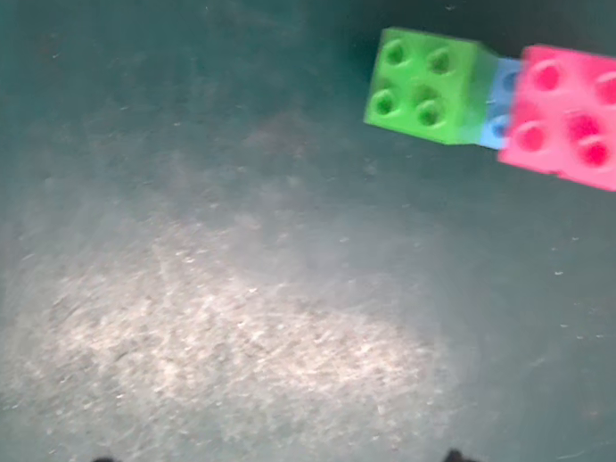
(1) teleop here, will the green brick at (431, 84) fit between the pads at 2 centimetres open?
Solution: no
